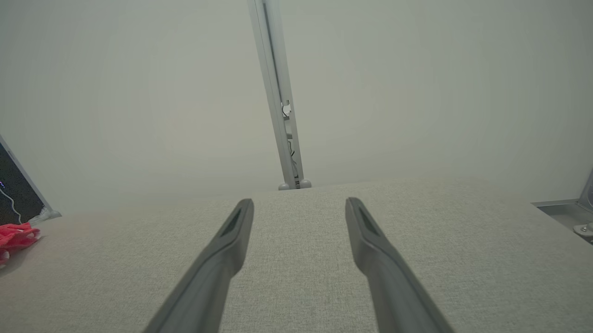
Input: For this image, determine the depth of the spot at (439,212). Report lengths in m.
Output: 0.332 meters, roughly.
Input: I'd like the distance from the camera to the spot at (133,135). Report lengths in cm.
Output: I'd say 73.1 centimeters.
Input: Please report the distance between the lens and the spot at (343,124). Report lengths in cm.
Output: 68.5 centimeters or so.
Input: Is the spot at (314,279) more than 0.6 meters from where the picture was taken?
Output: no
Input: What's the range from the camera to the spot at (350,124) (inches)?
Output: The depth is 26.9 inches.
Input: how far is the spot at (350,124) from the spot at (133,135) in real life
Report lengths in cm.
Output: It's about 69.2 centimeters.
